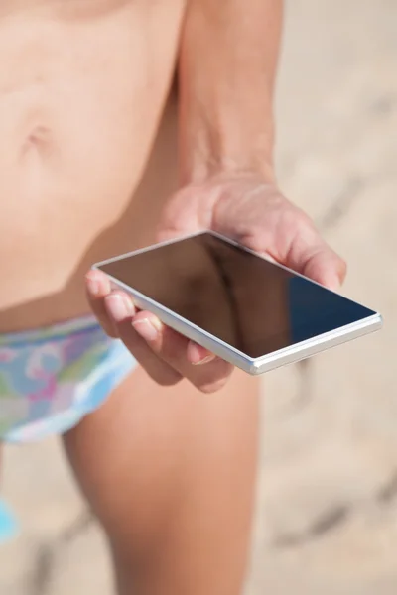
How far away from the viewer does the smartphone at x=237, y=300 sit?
636 millimeters
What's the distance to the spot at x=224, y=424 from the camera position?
777 millimeters
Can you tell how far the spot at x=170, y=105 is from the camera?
761 millimeters
